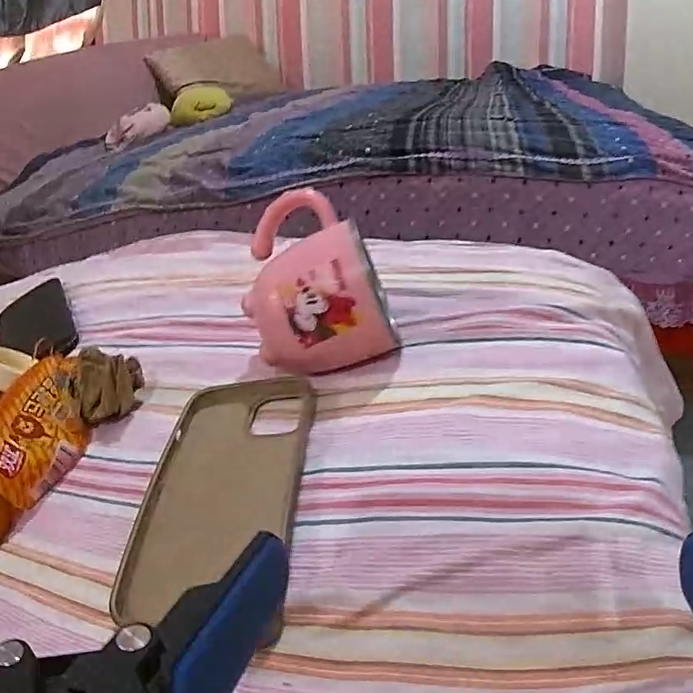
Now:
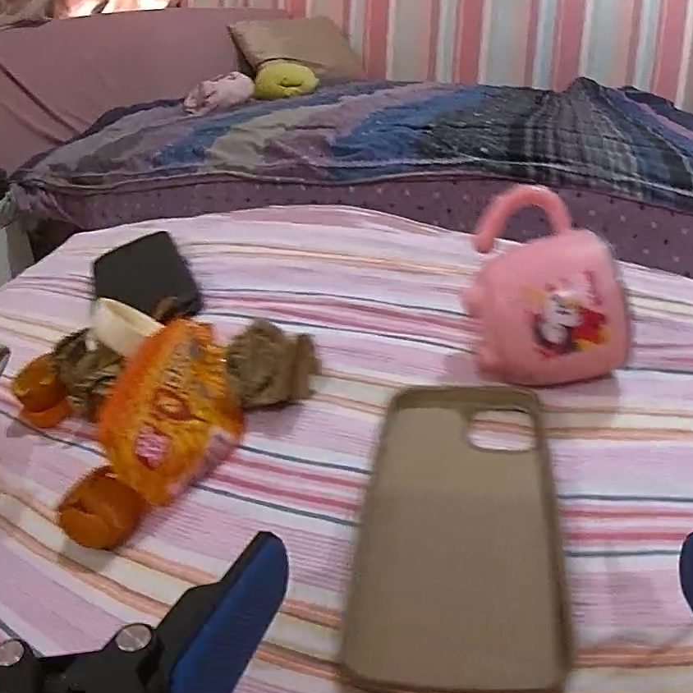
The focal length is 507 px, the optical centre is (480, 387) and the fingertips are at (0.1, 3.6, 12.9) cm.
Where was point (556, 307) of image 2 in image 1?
[305, 298]
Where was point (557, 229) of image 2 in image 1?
[324, 225]
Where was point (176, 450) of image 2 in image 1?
[28, 462]
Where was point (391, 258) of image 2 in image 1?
[227, 274]
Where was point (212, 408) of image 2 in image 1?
[62, 426]
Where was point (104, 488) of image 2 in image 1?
out of view
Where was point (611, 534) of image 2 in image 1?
[341, 503]
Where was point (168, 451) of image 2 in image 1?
[21, 463]
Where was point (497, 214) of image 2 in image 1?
[266, 222]
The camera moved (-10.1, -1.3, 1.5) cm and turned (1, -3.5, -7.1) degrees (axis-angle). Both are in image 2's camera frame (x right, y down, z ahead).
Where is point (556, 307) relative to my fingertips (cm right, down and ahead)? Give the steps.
In image 1: (305, 298)
Lens distortion: small
Without the rotation = (305, 298) rotated by (-1, 3.5, 7.1) degrees = (351, 290)
Disparity in x = 351 − 556 = -205 px
Pixels from centre = 351 − 480 = -129 px
Depth = (focal length × move right − pixels from centre × move ahead) / disparity = (507 × (-10.1) − (-129) × 1.5) / (-205) = (-5120.7 − (-193.5)) / (-205) = -4927.2 / (-205) = 24.0 cm
Right of the camera = (x − centre x) × depth / focal length = (556 − 480) × 24.0 / 507 = 3.6 cm
Down from the camera = (y − centre y) × depth / focal length = (307 − 387) × 24.0 / 507 = -3.8 cm
Offset = (right, down, depth) − fingertips = (3.6, -3.8, 24.0) − (0.1, 3.6, 12.9) = (3.5, -7.4, 11.1) cm
Between the fingers? no
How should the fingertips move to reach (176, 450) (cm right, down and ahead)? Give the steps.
In image 1: (28, 462)
Lens distortion: too large to triangulate
Estimated depth ≈ 18.1 cm
Right of the camera ≈ -12.6 cm
Down from the camera ≈ 2.6 cm
Offset = (right, down, depth) − fingertips = (-12.6, 2.6, 18.1) − (0.1, 3.6, 12.9) = (-12.7, -1.0, 5.2) cm
Between the fingers? no
